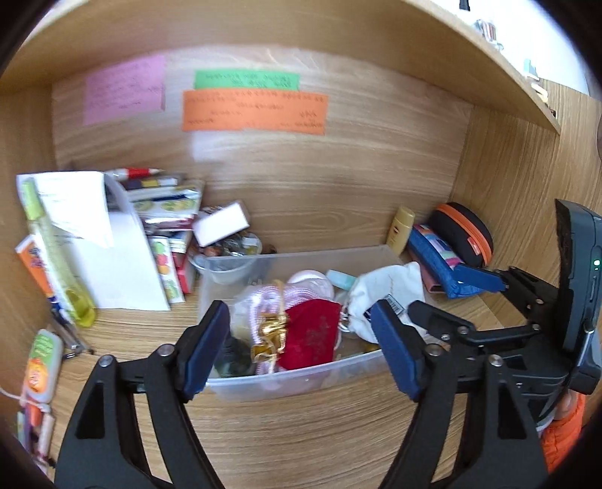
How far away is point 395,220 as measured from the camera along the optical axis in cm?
41.4

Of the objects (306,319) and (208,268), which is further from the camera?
(208,268)

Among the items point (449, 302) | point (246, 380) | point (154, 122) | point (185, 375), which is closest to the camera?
point (185, 375)

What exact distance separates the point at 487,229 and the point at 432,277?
143mm

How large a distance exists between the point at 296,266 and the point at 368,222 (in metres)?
0.201

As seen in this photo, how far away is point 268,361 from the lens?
177 millimetres

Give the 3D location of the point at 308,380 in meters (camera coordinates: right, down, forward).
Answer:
(0.007, 0.126, 0.187)

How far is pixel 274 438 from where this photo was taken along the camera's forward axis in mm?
164

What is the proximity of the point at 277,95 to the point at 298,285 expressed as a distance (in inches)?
9.95

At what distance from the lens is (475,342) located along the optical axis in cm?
9.2

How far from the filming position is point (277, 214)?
380 mm

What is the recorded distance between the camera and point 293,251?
426 millimetres

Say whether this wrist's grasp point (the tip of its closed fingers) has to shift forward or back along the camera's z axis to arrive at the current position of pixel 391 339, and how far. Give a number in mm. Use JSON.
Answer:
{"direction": "back", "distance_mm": 46}

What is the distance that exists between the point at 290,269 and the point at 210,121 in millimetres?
236

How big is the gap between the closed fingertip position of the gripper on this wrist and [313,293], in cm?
8.7

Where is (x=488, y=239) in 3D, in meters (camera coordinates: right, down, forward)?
(0.332, -0.008, 0.312)

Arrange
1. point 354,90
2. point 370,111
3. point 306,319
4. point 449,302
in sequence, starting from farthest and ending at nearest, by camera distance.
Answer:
point 449,302, point 370,111, point 354,90, point 306,319

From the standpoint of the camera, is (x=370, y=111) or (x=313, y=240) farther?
(x=313, y=240)

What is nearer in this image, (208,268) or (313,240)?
(208,268)

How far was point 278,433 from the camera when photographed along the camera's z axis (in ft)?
0.559

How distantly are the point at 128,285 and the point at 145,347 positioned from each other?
84 millimetres

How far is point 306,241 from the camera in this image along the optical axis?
1.382ft

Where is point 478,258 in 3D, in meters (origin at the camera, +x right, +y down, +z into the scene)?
(0.310, 0.027, 0.318)

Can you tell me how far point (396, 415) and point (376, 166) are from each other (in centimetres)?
37.4

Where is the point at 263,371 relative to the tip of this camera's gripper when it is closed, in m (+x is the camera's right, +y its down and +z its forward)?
(-0.031, 0.075, 0.044)

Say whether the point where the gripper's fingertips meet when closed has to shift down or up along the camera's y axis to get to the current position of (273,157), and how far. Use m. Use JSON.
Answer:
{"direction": "up", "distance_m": 0.162}

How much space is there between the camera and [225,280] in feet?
0.965
